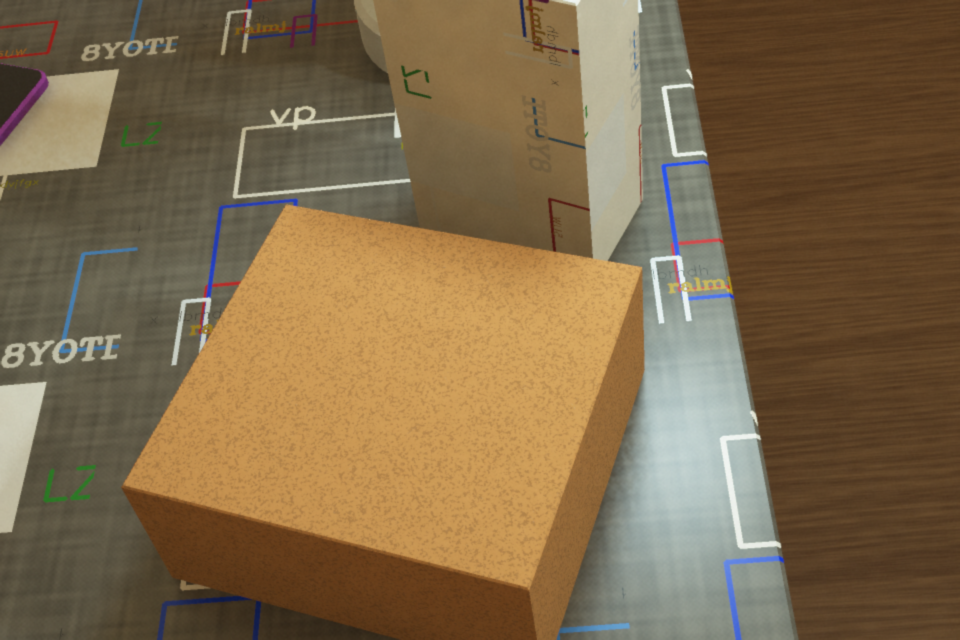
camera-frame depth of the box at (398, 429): 53.6 cm
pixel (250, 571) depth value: 55.4 cm
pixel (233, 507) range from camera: 52.0 cm
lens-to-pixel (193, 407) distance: 55.4 cm
